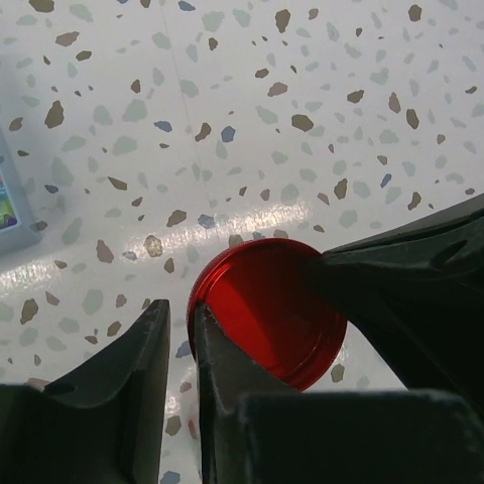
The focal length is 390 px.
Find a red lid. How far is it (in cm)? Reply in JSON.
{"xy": [253, 287], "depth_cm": 15.7}
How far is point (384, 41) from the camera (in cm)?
38.2
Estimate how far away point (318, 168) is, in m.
0.356
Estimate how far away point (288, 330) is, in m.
0.160
